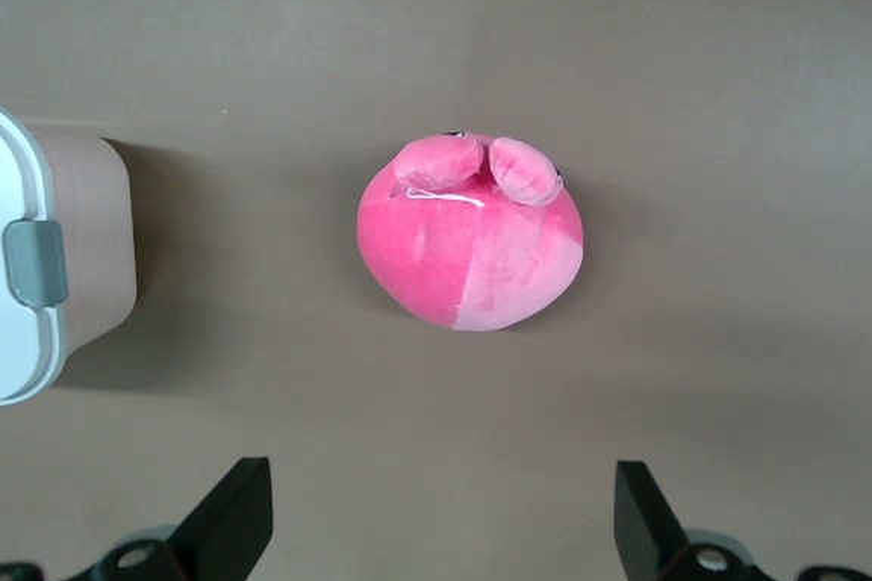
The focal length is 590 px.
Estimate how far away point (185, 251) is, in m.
0.58
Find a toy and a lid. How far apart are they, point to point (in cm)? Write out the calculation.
Toy: pixel (470, 226), depth ≈ 42.4 cm
Lid: pixel (32, 248), depth ≈ 43.0 cm
Gap across the image ≈ 32.5 cm
Depth gap = 43.0 − 42.4 = 0.6 cm
Straight-line distance = √(gap across the image² + depth gap²) = √(32.5² + 0.6²) = 32.5 cm
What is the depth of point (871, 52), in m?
0.51
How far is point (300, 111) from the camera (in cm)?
54.7
